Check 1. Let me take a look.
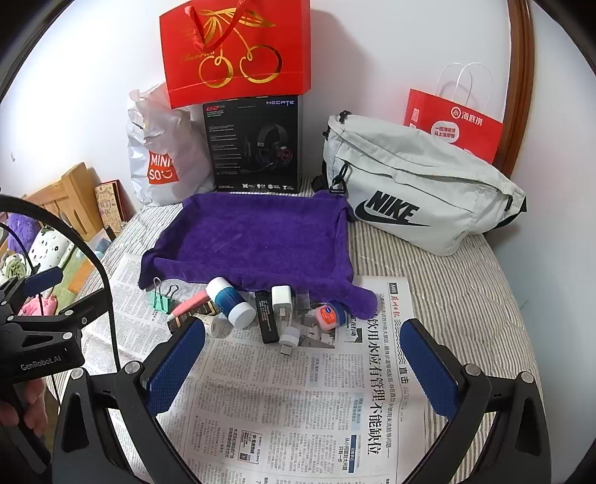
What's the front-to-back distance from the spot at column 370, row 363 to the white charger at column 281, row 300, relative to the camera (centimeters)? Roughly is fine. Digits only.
4
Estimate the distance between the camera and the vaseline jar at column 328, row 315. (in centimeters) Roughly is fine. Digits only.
28
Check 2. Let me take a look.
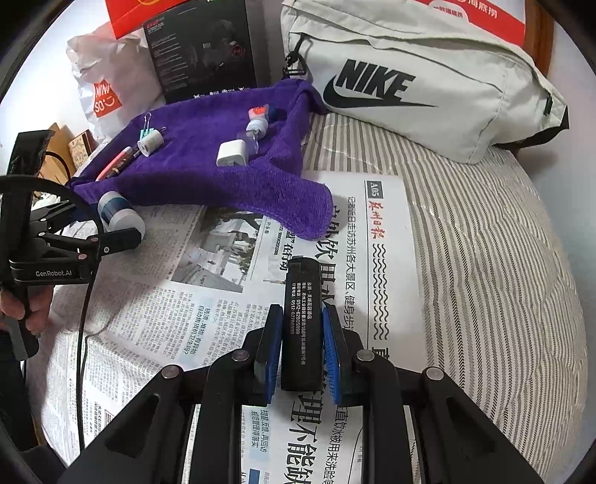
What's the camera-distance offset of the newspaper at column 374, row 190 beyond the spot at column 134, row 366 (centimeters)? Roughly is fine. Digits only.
7
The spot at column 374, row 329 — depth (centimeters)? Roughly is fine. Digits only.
13
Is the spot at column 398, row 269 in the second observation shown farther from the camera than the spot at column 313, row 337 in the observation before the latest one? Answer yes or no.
No.
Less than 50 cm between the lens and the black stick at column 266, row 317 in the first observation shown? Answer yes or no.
Yes.
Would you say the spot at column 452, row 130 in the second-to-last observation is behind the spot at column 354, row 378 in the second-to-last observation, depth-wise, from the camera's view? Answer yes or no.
Yes.
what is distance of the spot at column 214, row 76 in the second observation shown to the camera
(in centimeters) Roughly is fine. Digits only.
30
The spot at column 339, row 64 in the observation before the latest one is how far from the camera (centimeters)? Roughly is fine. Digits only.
38
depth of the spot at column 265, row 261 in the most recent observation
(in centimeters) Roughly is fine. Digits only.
16
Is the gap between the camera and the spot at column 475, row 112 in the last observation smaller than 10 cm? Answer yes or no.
No.
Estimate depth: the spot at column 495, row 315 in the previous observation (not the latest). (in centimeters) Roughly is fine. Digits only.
29
